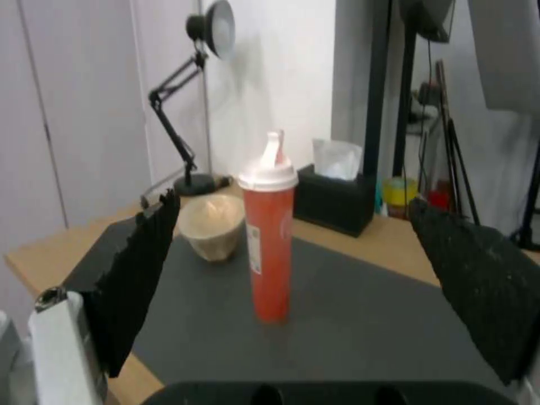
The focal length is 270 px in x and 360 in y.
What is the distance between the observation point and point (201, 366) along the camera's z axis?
0.376 meters

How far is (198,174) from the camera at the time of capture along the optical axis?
101.6 cm

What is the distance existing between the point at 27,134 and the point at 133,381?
0.916 metres

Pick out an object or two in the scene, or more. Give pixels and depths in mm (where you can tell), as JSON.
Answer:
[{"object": "tall red cup", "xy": [271, 239], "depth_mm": 392}, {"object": "tilted beige bowl", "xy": [213, 225]}]

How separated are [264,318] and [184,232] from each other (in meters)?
0.212

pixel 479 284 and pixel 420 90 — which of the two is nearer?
pixel 479 284

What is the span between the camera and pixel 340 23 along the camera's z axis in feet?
2.574

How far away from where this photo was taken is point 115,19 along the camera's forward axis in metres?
1.114

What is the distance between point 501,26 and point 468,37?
113.2 centimetres

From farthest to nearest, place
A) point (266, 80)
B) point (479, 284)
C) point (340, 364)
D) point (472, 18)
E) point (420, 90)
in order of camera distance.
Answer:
point (420, 90) > point (472, 18) > point (266, 80) > point (340, 364) > point (479, 284)

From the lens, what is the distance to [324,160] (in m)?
0.733

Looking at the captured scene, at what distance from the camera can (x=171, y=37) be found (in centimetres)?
109.5

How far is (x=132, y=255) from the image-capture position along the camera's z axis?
3.34 inches

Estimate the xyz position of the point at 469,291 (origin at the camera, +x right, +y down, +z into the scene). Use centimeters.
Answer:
(6.5, 2.2, 8.9)

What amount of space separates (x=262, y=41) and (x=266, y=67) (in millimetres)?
62

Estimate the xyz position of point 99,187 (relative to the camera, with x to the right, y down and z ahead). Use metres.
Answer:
(-0.723, -0.047, 1.147)

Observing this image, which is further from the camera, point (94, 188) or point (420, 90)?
point (420, 90)

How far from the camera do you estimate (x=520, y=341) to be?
7.3 cm
